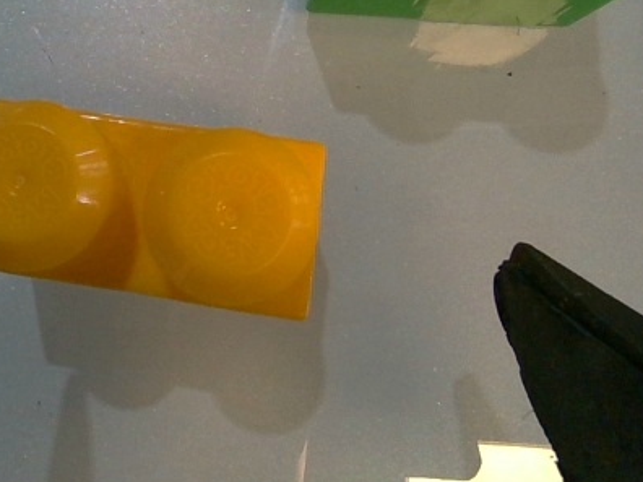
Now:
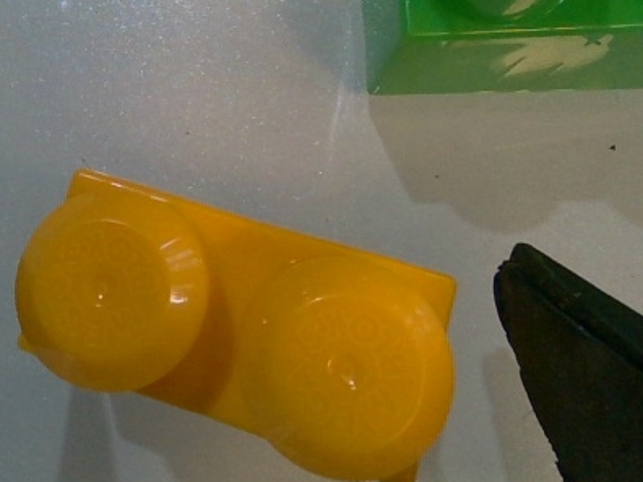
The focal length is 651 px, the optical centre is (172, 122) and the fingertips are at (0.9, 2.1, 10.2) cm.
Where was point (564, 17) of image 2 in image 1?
out of view
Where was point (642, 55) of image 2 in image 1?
out of view
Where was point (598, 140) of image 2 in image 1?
[498, 66]
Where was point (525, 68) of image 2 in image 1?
out of view
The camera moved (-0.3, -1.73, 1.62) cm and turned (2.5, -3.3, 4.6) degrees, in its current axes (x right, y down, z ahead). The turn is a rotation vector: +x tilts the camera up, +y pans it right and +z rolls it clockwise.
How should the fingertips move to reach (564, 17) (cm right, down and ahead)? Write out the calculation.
In image 1: out of view, so can't triangulate
Estimated depth ~ 10.3 cm
Right of the camera = (x - centre x) * depth / focal length = (564 - 172) * 10.3 / 651 = 6.2 cm
Down from the camera = (y - centre y) * depth / focal length = (17 - 122) * 10.3 / 651 = -1.7 cm
Offset = (right, down, depth) - fingertips = (6.2, -1.7, 10.3) - (0.9, 2.1, 10.2) = (5.3, -3.8, 0.1) cm
Would the fingertips close on that exact spot? no
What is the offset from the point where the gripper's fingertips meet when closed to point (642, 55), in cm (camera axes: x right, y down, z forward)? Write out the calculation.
In image 1: out of view, so can't triangulate
Estimated depth ~ 11.6 cm
Right of the camera = (x - centre x) * depth / focal length = (642 - 172) * 11.6 / 651 = 8.4 cm
Down from the camera = (y - centre y) * depth / focal length = (55 - 122) * 11.6 / 651 = -1.2 cm
Offset = (right, down, depth) - fingertips = (8.4, -1.2, 11.6) - (0.9, 2.1, 10.2) = (7.5, -3.3, 1.4) cm
Would the fingertips close on that exact spot? no
